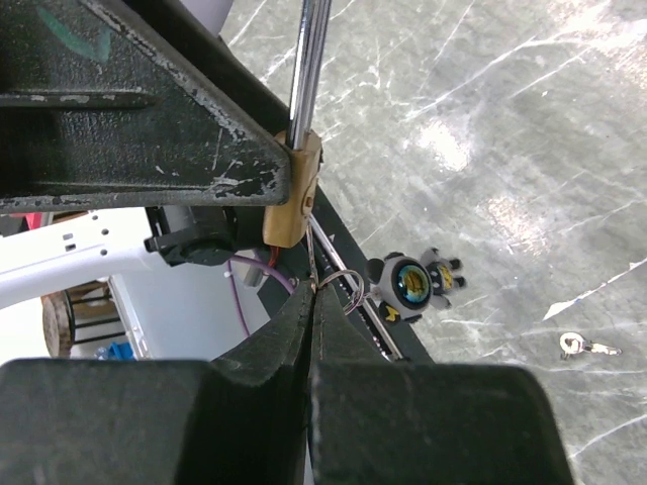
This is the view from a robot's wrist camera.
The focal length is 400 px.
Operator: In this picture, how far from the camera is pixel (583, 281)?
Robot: 26.9 cm, roughly.
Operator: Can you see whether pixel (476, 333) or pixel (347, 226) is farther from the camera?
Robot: Pixel (347, 226) is further.
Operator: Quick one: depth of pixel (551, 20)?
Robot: About 26.9 cm.
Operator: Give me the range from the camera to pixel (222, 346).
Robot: Around 58.2 cm.
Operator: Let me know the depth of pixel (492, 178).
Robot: 30.5 cm or so.
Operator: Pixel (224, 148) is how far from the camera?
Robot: Looks like 9.2 cm.
